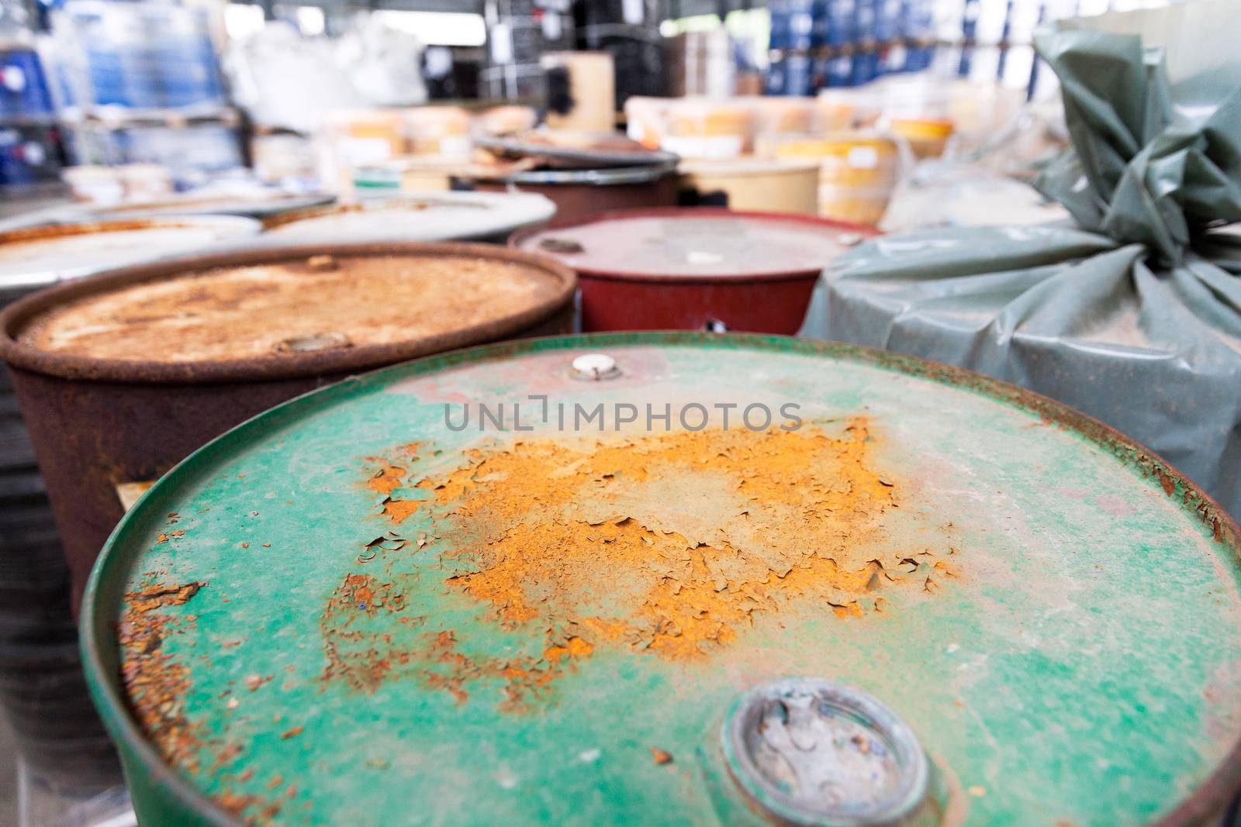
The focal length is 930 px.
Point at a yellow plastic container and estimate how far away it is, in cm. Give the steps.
Position in the image: (757, 182)
Edge pixels: (682, 174), (818, 190)
Apparent size = sqrt((818 - 682)**2 + (190 - 174)**2) = 137 px
Physical size ~ 29.3 cm
Depth = focal length * physical size / apparent size = 930 * 29.3 / 137 = 198.9 cm
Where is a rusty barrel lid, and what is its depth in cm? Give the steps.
Position in the image: (693, 244)
Edge pixels: (509, 242), (872, 235)
Apparent size = sqrt((872 - 509)**2 + (242 - 235)**2) = 363 px
Physical size ~ 59.3 cm
Depth = focal length * physical size / apparent size = 930 * 59.3 / 363 = 151.9 cm
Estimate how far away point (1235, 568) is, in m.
0.64
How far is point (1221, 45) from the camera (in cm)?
90.3
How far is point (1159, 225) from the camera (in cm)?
90.9
